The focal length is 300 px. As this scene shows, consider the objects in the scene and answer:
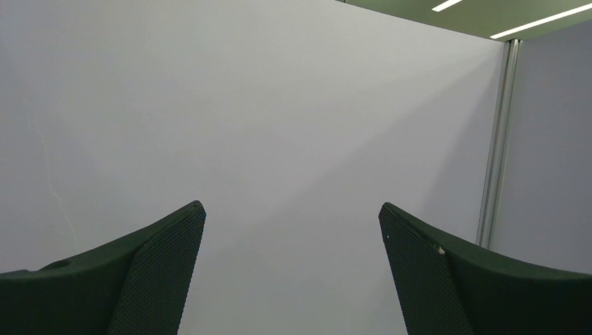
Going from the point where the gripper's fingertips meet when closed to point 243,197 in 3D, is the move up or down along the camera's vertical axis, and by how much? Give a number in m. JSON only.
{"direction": "down", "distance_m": 0.036}

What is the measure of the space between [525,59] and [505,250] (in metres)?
0.517

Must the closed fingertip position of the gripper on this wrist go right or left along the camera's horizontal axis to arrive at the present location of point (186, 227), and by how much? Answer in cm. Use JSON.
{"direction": "left", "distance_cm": 4.3}

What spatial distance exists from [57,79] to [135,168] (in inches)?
7.46

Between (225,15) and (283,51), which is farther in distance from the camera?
(283,51)

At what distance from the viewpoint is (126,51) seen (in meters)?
0.526

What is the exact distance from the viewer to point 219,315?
63.3 centimetres

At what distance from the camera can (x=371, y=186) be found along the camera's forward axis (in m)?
0.727

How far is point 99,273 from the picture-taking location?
6.8 cm

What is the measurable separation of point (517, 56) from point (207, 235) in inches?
36.46

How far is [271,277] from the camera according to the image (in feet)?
2.178

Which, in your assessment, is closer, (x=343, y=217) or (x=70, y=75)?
(x=70, y=75)

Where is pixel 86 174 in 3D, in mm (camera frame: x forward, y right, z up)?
(525, -373, -7)

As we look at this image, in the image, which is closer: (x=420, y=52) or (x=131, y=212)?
(x=131, y=212)

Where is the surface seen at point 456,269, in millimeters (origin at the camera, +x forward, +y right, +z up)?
(81, 44, -27)

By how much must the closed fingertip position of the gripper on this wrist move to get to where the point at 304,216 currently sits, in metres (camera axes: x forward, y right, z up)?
(0.526, 0.017, -0.083)

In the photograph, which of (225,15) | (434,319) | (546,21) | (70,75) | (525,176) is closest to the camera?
(434,319)

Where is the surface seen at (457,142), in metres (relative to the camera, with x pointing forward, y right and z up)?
(0.803, 0.431, 0.077)

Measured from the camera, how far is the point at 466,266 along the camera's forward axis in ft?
0.252

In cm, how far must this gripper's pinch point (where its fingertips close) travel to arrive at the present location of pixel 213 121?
48.2

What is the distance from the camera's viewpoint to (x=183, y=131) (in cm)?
57.2

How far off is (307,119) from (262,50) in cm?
16.9

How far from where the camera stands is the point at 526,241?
760mm

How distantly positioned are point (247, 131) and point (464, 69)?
1.966 feet

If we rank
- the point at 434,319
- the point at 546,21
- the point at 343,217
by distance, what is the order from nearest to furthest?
the point at 434,319 < the point at 343,217 < the point at 546,21

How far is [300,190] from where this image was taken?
66.5cm

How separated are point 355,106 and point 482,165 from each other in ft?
1.431
